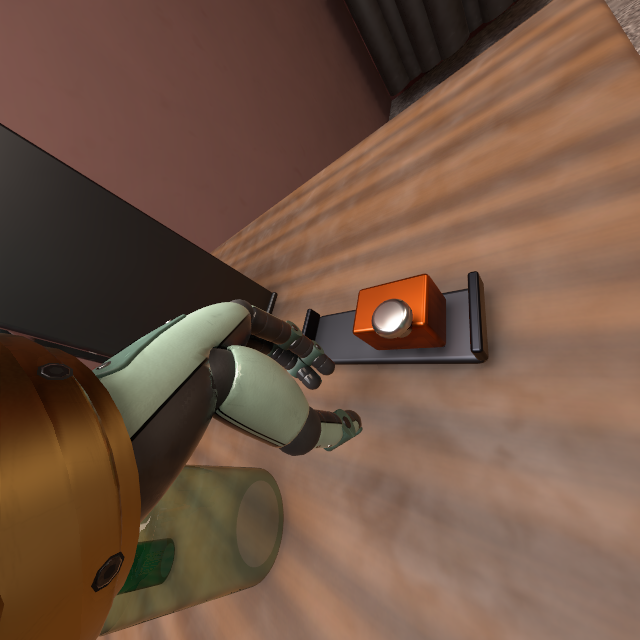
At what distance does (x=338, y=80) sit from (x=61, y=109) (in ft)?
5.307

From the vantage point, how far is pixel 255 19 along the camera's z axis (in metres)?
1.101

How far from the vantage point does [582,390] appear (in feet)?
0.373

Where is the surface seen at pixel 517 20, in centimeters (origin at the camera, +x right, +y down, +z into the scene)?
(125.8, -190.8, 156.0)

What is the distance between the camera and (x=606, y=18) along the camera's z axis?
0.617 feet

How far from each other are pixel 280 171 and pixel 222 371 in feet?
4.049

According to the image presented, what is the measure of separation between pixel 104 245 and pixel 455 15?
7.609ft

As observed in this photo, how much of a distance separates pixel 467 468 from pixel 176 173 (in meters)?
0.980

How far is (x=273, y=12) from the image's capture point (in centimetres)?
119.8

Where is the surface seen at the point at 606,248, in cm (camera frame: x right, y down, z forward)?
(15.2, -3.8, 13.0)

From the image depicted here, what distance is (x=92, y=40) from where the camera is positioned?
0.648 m

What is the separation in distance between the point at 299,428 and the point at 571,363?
5.35 inches

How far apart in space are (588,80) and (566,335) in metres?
0.197

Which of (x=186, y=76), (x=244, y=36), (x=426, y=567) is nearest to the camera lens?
(x=426, y=567)

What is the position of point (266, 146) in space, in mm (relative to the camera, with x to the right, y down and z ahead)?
(-230, -745, 1051)

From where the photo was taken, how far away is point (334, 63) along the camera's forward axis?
157.0cm

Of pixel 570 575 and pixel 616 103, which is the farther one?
pixel 616 103

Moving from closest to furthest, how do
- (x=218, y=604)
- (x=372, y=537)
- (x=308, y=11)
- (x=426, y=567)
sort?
(x=426, y=567)
(x=372, y=537)
(x=218, y=604)
(x=308, y=11)

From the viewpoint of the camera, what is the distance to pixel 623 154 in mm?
142

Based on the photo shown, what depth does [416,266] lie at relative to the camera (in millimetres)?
207

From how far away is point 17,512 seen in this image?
2.6 cm

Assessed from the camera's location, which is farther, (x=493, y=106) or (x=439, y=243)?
(x=493, y=106)

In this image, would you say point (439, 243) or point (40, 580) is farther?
point (439, 243)
